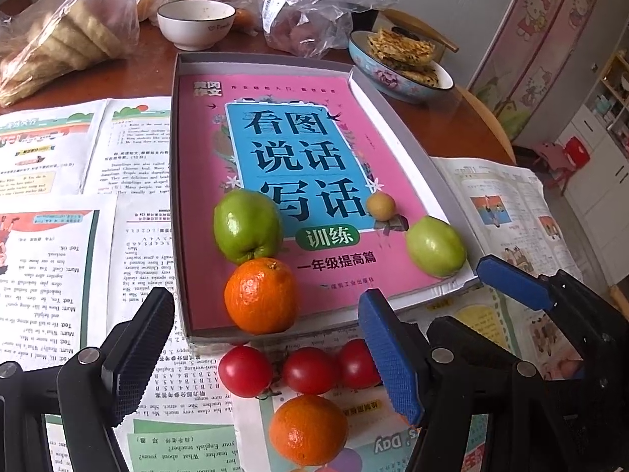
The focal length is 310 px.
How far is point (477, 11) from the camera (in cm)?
102.0
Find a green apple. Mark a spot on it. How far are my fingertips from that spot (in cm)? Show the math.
Where the fingertips would meet: pixel (268, 291), depth ≈ 13.1 cm
Green apple: pixel (249, 231), depth ≈ 17.4 cm
Forward = object depth - fingertip depth = 17.4 - 13.1 = 4.3 cm
Right of the fingertips ≈ -1.1 cm
Down from the fingertips ≈ -2.3 cm
Distance = sqrt(forward^2 + right^2 + down^2) = sqrt(4.3^2 + (-1.1)^2 + (-2.3)^2) = 5.0 cm
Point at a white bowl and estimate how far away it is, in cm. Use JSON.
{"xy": [193, 24], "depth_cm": 34.2}
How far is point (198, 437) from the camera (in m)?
0.138
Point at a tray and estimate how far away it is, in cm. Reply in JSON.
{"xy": [301, 131], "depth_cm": 30.2}
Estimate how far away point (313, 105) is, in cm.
33.6
